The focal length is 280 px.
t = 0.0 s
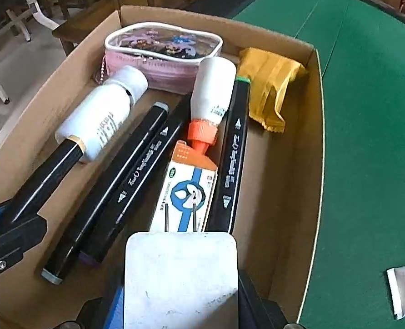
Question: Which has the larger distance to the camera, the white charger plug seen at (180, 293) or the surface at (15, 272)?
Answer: surface at (15, 272)

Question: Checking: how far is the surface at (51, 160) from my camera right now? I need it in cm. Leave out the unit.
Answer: 14.9

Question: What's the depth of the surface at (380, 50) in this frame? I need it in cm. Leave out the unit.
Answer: 31.8

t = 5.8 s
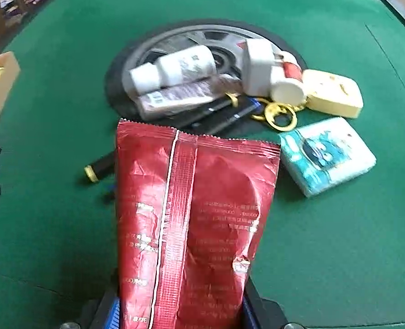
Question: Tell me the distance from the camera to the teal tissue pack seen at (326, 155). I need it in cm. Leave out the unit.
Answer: 20.8

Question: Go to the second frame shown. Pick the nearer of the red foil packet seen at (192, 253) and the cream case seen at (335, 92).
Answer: red foil packet

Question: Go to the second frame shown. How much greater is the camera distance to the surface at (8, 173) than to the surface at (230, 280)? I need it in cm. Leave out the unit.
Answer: 14.3

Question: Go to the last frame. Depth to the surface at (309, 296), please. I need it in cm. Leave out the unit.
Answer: 16.7

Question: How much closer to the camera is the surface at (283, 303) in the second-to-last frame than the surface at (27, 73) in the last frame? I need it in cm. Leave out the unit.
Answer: 21.2

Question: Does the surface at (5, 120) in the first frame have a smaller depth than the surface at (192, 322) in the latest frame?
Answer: no

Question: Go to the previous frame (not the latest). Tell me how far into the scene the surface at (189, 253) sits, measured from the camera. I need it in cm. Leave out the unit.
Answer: 10.2

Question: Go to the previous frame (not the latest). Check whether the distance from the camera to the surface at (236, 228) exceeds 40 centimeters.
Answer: no

